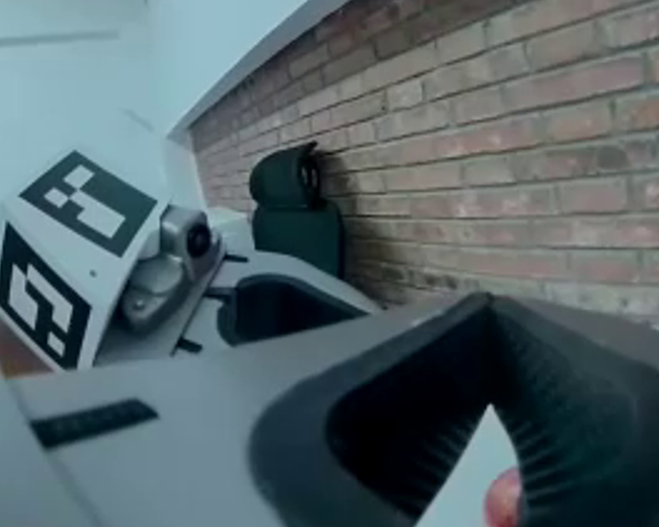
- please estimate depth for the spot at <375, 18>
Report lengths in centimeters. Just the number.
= 68.3
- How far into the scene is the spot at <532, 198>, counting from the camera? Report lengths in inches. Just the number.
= 21.1
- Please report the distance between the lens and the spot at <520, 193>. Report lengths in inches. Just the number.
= 21.8
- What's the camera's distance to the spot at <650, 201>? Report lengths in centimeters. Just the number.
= 37.5
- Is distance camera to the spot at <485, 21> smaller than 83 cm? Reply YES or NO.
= YES
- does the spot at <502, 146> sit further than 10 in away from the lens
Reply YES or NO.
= YES
